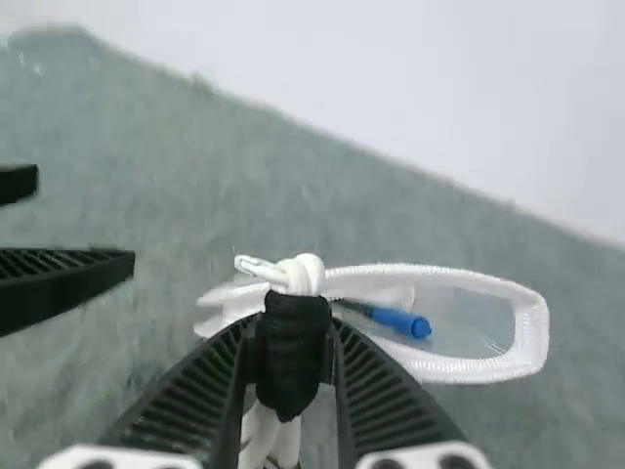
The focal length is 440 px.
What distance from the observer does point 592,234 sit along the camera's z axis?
478mm

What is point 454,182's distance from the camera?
49.6 centimetres

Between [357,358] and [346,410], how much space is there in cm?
2.0

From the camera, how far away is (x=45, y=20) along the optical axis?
63.4cm

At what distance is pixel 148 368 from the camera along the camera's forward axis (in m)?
0.30

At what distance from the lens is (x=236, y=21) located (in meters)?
0.51

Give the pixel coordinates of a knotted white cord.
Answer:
(308, 273)

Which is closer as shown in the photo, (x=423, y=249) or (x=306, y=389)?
(x=306, y=389)

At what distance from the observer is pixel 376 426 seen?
0.09 metres

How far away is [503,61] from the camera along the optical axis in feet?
1.35

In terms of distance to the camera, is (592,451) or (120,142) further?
(120,142)

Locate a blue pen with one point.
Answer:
(395, 319)

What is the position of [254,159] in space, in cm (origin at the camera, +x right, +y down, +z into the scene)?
(-7.2, -8.2, 47.7)

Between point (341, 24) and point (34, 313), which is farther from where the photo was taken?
point (341, 24)

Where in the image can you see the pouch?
(479, 317)

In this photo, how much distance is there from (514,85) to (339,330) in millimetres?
384

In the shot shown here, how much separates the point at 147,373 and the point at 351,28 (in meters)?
0.38

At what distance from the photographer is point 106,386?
11.34 inches

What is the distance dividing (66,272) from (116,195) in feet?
0.94

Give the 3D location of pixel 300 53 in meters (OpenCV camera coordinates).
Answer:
(-0.023, -0.204, 0.497)
